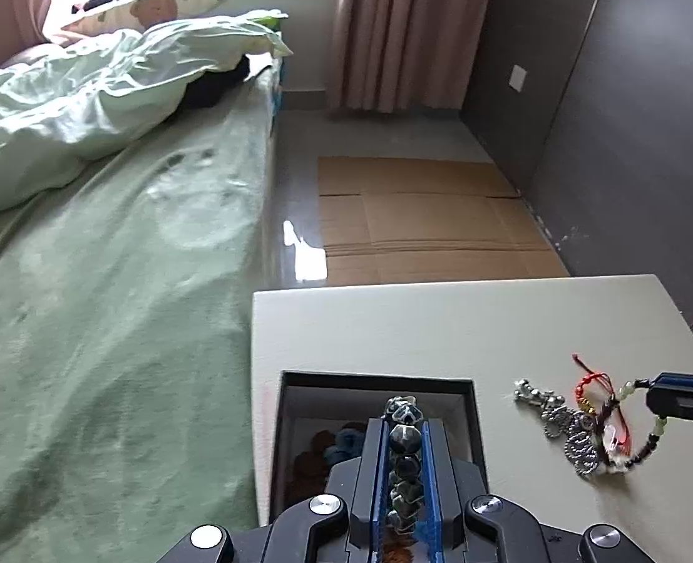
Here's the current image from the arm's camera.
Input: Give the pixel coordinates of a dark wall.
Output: (681, 114)
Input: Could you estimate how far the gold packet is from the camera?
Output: I can't spot any gold packet.
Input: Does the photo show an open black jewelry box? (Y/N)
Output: Y
